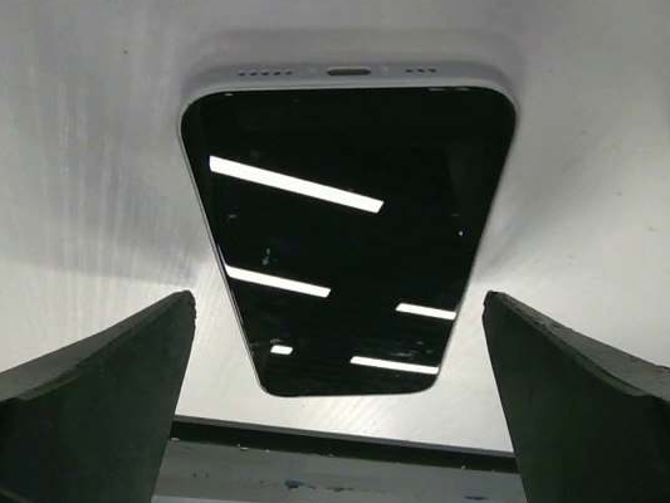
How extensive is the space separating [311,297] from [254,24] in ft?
0.282

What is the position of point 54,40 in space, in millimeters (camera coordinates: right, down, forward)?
(-50, -37, 87)

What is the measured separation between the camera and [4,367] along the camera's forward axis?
20.5 centimetres

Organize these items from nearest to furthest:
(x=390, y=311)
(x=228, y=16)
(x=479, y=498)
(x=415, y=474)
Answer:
(x=228, y=16), (x=390, y=311), (x=415, y=474), (x=479, y=498)

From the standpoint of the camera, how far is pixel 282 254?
13.5cm

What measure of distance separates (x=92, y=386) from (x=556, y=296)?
13.2cm

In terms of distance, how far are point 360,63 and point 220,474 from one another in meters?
0.313

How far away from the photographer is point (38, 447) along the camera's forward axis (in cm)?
7.6

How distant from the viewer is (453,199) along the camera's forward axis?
0.116 m

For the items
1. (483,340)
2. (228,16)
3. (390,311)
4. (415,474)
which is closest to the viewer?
(228,16)

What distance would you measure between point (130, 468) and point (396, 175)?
86 millimetres

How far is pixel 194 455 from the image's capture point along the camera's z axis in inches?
11.90

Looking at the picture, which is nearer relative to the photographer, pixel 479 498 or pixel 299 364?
pixel 299 364

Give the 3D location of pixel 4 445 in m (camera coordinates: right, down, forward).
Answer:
(-0.045, 0.027, 0.068)

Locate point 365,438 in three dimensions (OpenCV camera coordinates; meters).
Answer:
(0.018, 0.108, 0.287)

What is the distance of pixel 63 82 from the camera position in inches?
3.70

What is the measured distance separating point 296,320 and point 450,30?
0.103m

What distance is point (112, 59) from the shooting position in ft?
0.294

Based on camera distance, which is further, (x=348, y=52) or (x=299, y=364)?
(x=299, y=364)

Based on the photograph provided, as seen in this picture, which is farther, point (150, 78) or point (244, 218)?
point (244, 218)

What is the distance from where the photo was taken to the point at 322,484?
0.348 m

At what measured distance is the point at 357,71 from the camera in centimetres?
9.2
